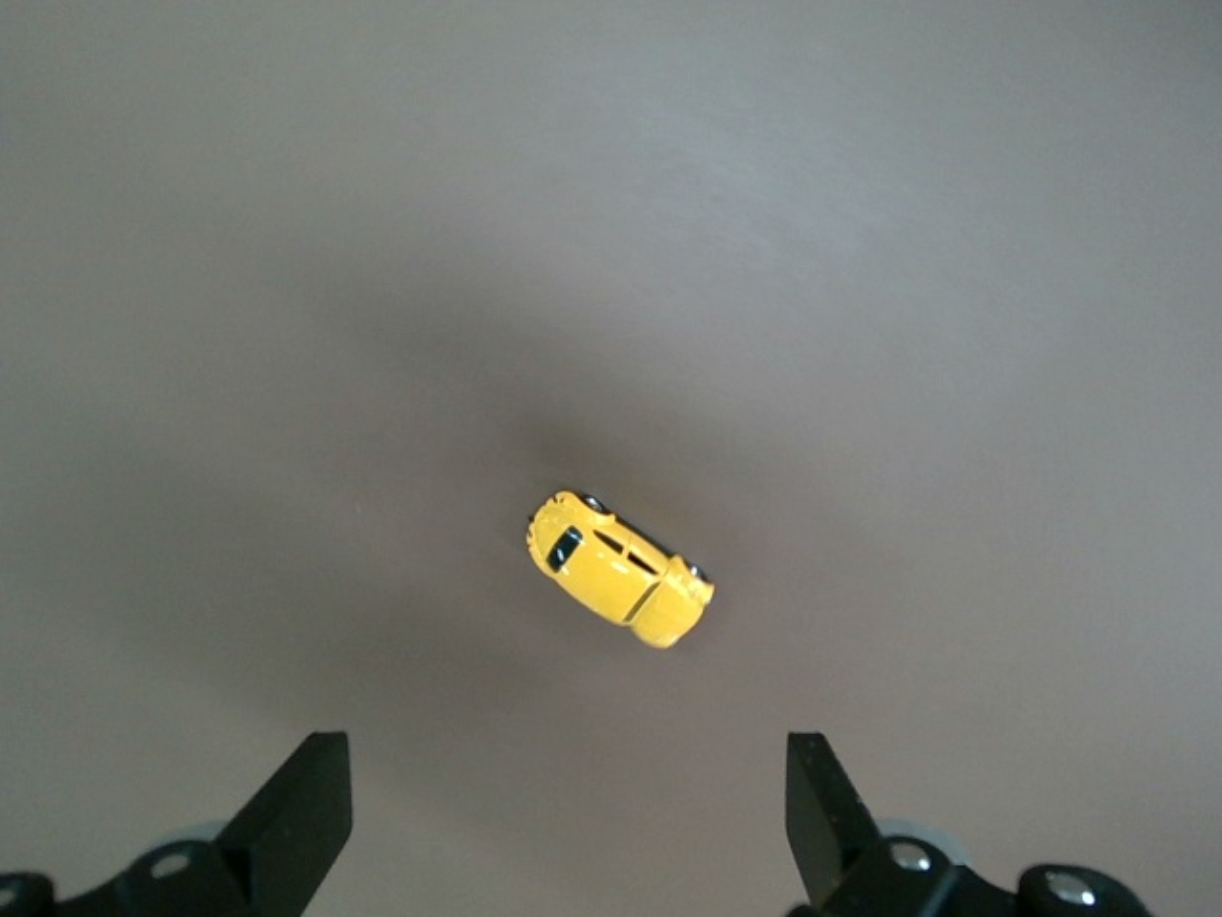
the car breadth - 48 mm.
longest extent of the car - 105 mm.
